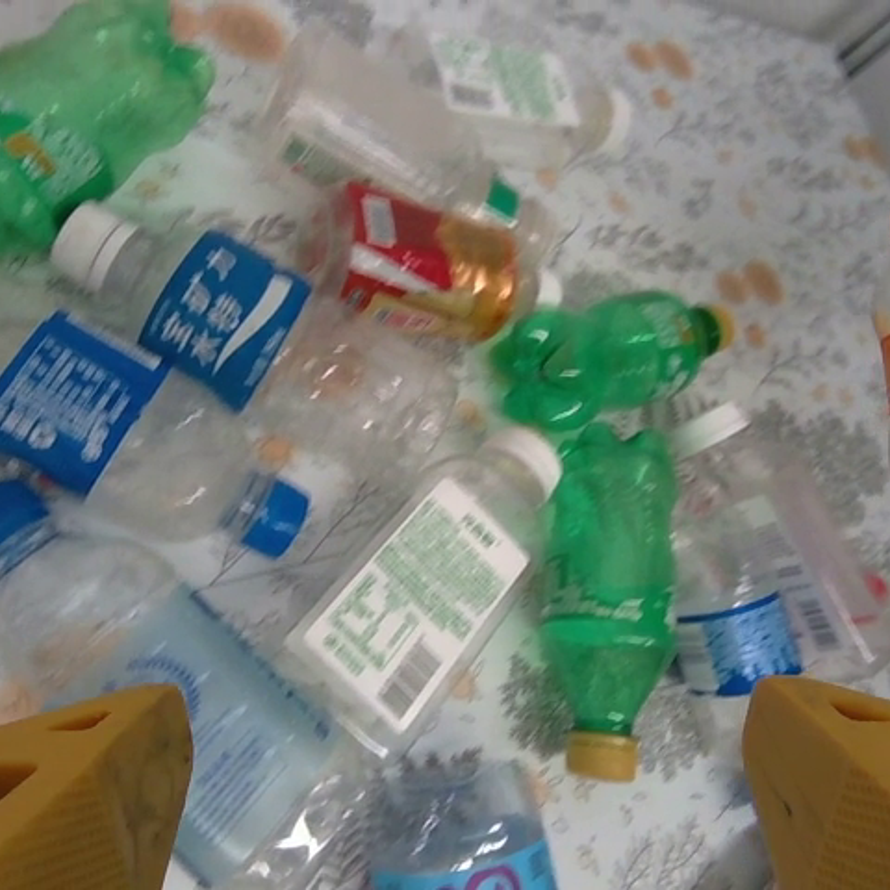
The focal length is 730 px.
Along the tool's pointing axis, how far past the tip is the green plastic bottle at (45, 125) (centimeters)? Roughly is fine. Tell me briefly.
22 cm from the fingertips.
vertical distance from gripper axis to the green plastic bottle at (45, 125) (tool frame) (centimeters)? Roughly is fine. Answer in a sentence.
Nudge it 6 cm up.
Lateral offset direction of the green plastic bottle at (45, 125) relative to the TCP: left or right? Tell me briefly.
Looks like left.
